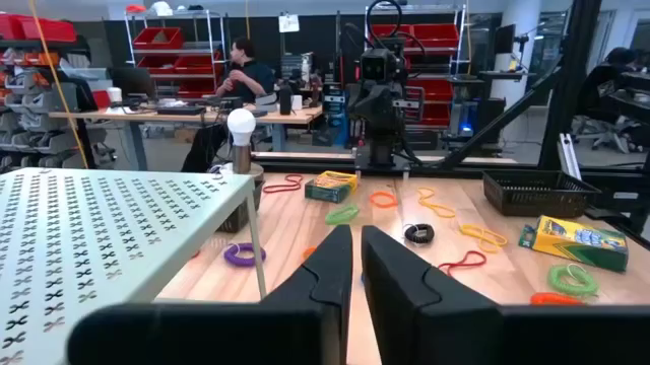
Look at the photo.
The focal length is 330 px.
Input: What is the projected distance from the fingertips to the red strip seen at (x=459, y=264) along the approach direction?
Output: Moving straight along its axis, the tool tip reaches the level of the red strip seen at (x=459, y=264) after 268 mm.
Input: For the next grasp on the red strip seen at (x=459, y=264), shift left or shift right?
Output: The red strip seen at (x=459, y=264) lies to the gripper's right.
